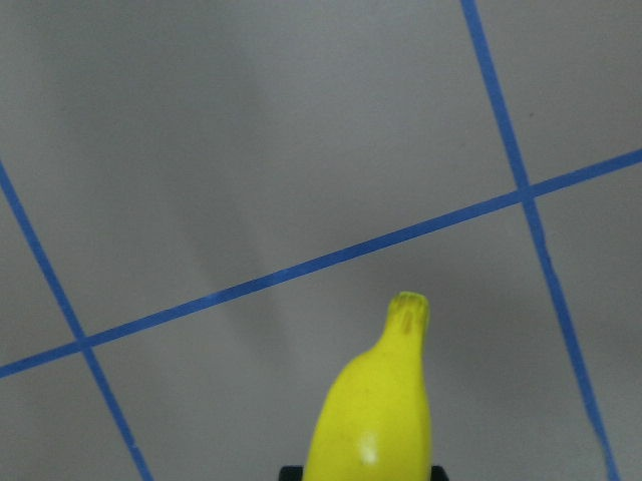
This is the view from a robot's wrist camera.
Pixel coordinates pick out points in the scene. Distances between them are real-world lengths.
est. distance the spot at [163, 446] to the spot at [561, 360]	35.4 centimeters
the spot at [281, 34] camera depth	35.2 centimeters
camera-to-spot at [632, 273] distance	36.5 centimeters
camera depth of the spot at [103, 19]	35.9 centimeters
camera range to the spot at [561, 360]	38.1 centimeters
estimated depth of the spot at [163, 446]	41.8 centimeters
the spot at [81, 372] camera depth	41.1 centimeters
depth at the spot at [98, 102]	37.0 centimeters
